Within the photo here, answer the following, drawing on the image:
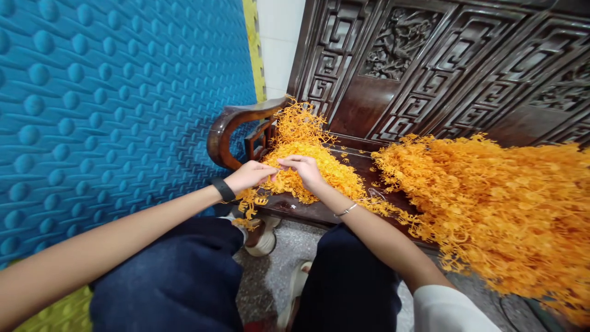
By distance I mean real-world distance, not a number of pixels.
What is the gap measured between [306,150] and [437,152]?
1.369 feet

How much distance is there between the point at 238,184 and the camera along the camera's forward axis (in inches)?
8.76

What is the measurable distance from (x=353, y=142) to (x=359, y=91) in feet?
0.91

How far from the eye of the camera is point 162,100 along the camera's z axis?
0.871 ft

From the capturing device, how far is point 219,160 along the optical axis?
0.27 metres

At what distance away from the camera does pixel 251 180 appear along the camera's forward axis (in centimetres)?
23.6

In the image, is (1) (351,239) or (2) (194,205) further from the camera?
(1) (351,239)

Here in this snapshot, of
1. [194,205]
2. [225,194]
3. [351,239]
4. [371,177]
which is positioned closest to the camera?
[194,205]

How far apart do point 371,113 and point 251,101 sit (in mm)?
473

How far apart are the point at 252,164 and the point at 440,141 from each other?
0.58 metres

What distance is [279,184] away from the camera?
0.41 metres

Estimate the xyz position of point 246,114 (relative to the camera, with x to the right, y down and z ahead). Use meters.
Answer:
(-0.093, -0.143, 0.303)

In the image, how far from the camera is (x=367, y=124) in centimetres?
62.8

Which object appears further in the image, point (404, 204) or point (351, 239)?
point (404, 204)

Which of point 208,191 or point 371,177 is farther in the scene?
point 371,177

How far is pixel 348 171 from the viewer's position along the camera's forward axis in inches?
18.25

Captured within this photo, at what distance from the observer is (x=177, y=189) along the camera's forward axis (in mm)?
354

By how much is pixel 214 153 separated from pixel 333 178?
323 millimetres

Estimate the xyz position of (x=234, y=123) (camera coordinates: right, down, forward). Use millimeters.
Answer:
(-103, -103, 267)

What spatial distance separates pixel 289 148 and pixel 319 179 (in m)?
0.23

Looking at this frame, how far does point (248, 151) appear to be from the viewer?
394 millimetres

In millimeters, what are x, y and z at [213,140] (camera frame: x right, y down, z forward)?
(-127, -56, 240)

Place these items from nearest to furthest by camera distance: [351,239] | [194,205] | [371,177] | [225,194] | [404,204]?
[194,205] < [225,194] < [351,239] < [404,204] < [371,177]
